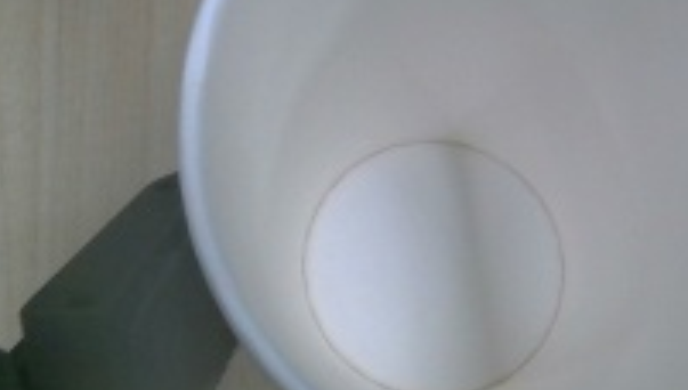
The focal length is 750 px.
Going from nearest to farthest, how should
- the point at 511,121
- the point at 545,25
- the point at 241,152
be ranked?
1. the point at 241,152
2. the point at 545,25
3. the point at 511,121

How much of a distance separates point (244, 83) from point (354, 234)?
72mm

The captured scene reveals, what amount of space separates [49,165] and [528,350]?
10.9cm

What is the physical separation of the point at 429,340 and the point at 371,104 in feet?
0.155

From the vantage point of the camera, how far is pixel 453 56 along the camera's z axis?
122 millimetres

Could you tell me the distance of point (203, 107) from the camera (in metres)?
0.072

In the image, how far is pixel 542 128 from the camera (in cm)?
13.2

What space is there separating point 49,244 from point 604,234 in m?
0.113

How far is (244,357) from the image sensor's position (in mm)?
158

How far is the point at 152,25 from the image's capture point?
0.182 m

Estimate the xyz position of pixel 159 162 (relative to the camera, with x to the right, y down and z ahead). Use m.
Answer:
(-0.040, -0.007, 0.171)

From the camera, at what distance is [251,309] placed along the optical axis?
0.220 feet

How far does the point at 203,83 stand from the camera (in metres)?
0.071

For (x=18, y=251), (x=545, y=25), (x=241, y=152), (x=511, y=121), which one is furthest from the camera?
(x=18, y=251)

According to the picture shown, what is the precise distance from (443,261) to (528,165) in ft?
0.085

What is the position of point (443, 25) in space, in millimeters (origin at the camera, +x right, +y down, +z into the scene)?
(15, -26, 112)

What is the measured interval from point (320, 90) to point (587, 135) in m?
0.045

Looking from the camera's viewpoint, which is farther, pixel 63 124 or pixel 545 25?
pixel 63 124

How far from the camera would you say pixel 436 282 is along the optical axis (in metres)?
0.148

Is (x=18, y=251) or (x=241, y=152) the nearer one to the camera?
(x=241, y=152)

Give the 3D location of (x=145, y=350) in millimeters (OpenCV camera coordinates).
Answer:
(-18, 14, 71)

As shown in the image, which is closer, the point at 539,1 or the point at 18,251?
the point at 539,1

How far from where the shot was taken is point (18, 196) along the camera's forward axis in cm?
16.8
